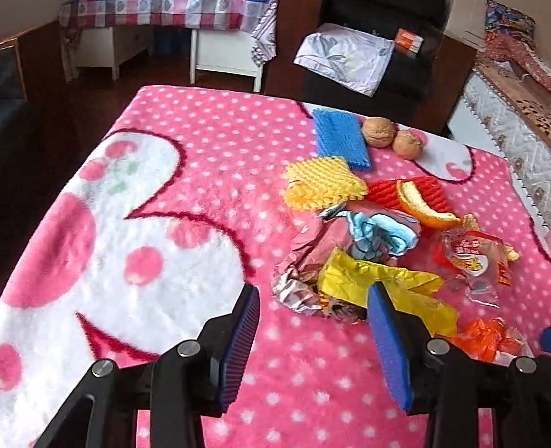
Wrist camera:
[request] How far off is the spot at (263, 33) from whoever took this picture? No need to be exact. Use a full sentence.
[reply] The camera sees the spot at (263, 33) at a depth of 45 inches.
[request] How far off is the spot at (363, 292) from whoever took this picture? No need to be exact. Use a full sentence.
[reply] The camera sees the spot at (363, 292) at a depth of 6 inches.
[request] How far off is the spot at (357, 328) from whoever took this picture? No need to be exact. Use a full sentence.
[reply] The camera sees the spot at (357, 328) at a depth of 7 inches.
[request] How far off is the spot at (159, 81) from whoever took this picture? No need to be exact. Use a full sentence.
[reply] The camera sees the spot at (159, 81) at a depth of 58 inches.
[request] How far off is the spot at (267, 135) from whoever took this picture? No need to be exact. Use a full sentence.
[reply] The camera sees the spot at (267, 135) at a depth of 12 inches.
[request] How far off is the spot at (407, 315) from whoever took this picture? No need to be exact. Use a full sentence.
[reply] The camera sees the spot at (407, 315) at a depth of 4 inches.
